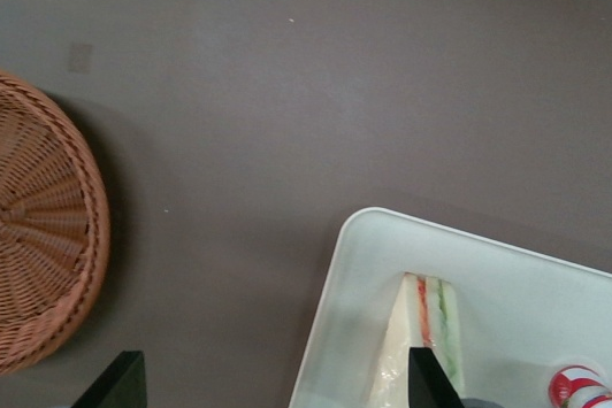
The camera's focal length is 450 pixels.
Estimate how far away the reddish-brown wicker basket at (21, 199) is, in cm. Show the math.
Actual size ~ 26.1 cm
Edge pixels: (22, 81), (22, 367)
Size in the image = 367 - 81 = 286 px
Depth = focal length * actual size / size in the image = 450 * 26.1 / 286 = 41.1 cm
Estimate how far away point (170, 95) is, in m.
0.442
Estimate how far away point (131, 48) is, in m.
0.443
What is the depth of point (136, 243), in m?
0.454
